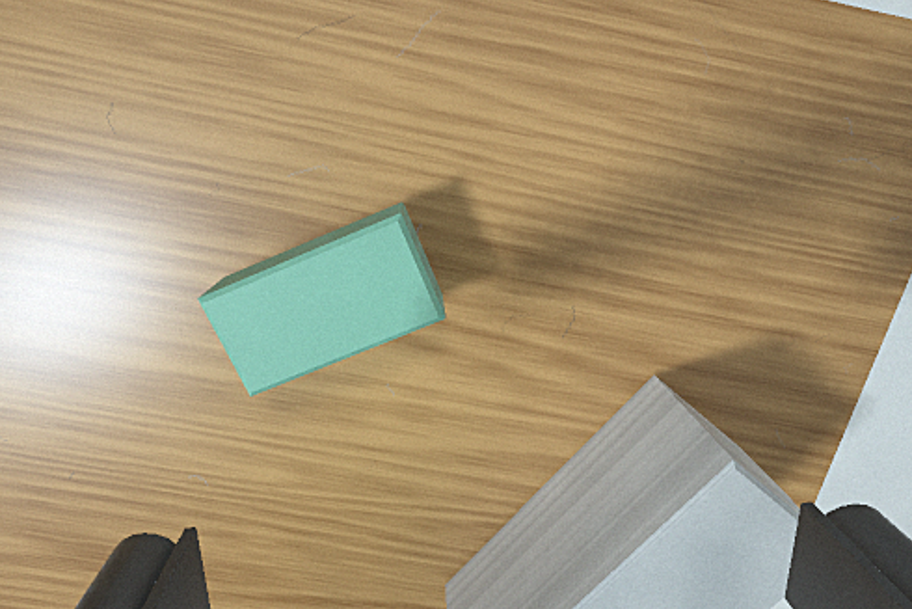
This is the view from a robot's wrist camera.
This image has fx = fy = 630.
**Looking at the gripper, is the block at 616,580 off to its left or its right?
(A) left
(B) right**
B

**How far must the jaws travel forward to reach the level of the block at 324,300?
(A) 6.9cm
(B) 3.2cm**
A

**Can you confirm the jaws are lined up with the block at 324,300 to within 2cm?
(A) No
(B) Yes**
A

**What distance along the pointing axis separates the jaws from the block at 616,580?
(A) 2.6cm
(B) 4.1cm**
B

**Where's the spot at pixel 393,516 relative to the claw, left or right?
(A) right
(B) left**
B

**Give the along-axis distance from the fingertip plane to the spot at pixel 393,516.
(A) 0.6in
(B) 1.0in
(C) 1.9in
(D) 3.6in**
D

